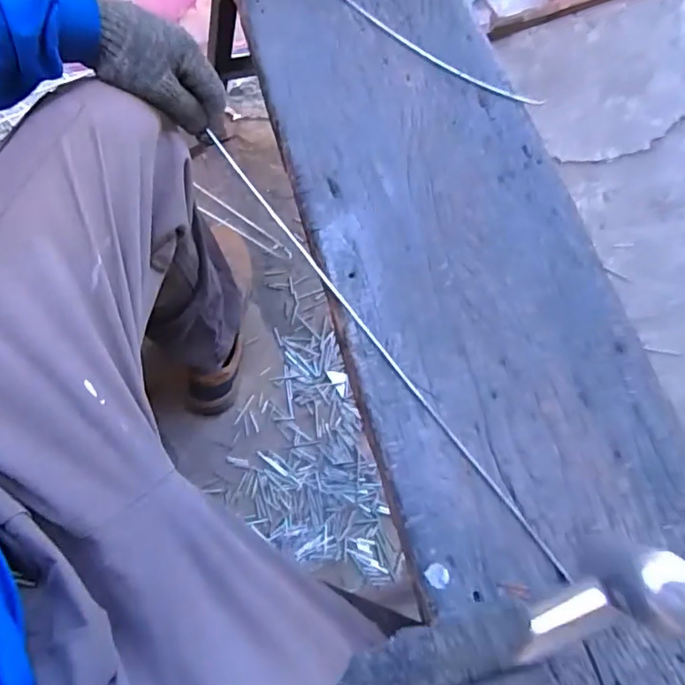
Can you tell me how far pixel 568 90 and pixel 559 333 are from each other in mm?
782

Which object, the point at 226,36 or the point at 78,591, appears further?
the point at 226,36

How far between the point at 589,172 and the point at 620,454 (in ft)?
2.35

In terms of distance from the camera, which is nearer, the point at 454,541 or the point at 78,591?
the point at 78,591

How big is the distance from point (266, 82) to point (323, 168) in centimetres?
11.0

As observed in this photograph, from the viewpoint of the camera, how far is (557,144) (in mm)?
1046

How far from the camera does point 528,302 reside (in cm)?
50.7

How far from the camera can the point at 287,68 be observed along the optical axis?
51.5 centimetres

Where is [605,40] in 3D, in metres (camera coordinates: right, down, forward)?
(0.512, -0.611, 1.105)

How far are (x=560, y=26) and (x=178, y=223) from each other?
3.328ft

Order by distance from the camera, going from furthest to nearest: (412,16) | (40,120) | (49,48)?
(412,16)
(40,120)
(49,48)

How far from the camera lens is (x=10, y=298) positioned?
1.259ft

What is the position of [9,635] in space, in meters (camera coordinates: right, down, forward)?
(-0.208, 0.177, 0.344)

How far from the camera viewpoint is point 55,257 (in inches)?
15.50

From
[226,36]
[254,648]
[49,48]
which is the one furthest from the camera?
[226,36]

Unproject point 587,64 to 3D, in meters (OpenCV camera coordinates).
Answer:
(0.468, -0.551, 1.086)

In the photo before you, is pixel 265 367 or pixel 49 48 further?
pixel 265 367

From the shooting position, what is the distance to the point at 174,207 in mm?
463

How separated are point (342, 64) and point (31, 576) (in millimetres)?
510

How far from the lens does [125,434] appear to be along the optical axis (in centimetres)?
41.8

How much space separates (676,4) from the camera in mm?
1164

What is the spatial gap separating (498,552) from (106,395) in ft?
1.03

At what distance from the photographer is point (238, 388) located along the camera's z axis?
844 millimetres
